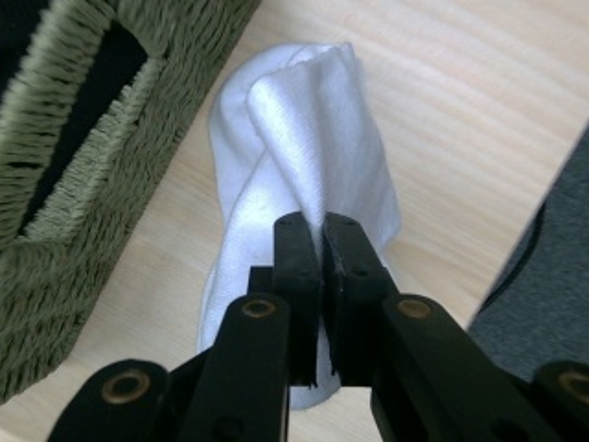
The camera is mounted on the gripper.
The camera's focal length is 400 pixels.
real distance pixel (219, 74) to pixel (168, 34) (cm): 7.0
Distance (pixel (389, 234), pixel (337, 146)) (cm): 6.7
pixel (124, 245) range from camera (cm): 22.0
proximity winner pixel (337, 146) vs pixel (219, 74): pixel (337, 146)
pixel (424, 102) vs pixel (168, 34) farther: pixel (424, 102)
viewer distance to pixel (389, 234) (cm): 19.7
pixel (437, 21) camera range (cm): 21.1
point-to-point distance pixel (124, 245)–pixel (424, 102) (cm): 18.1
